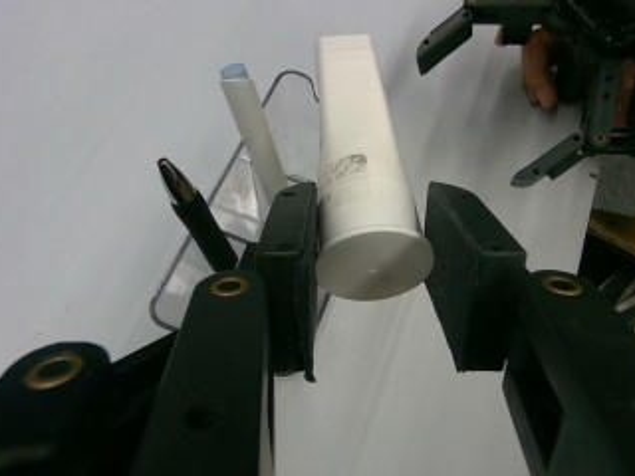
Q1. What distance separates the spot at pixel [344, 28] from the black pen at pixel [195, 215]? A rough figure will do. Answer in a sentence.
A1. The estimated distance from the black pen at pixel [195, 215] to the spot at pixel [344, 28] is 251 mm.

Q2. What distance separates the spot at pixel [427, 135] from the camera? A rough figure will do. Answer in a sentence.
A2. Relative to the camera, the spot at pixel [427, 135] sits at a depth of 316 mm.

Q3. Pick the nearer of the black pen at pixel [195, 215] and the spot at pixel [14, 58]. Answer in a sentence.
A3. Between the black pen at pixel [195, 215] and the spot at pixel [14, 58], the lens is nearest to the black pen at pixel [195, 215].

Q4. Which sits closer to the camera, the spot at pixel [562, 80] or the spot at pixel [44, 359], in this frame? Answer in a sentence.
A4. When the spot at pixel [562, 80] and the spot at pixel [44, 359] are compared by distance to the camera, the closer is the spot at pixel [44, 359].

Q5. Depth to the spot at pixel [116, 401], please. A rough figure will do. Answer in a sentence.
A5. The range from the camera to the spot at pixel [116, 401] is 65 mm.

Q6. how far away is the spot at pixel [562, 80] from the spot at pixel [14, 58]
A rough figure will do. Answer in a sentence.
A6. The straight-line distance between the spot at pixel [14, 58] and the spot at pixel [562, 80] is 393 mm.

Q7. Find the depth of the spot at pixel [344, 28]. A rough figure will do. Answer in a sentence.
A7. From where the picture was taken, the spot at pixel [344, 28] is about 344 mm away.

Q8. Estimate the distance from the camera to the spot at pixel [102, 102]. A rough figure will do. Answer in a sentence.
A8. The camera sees the spot at pixel [102, 102] at a depth of 314 mm.

